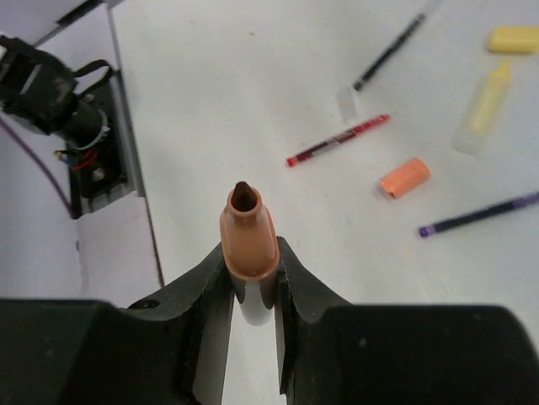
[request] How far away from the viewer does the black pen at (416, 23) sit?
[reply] 0.366 m
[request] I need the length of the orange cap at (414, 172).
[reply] 0.044 m
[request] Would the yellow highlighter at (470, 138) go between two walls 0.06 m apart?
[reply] Yes
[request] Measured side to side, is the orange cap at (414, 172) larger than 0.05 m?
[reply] No
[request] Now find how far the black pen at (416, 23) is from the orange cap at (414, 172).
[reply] 0.188 m
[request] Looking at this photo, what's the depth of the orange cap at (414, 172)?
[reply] 0.301 m
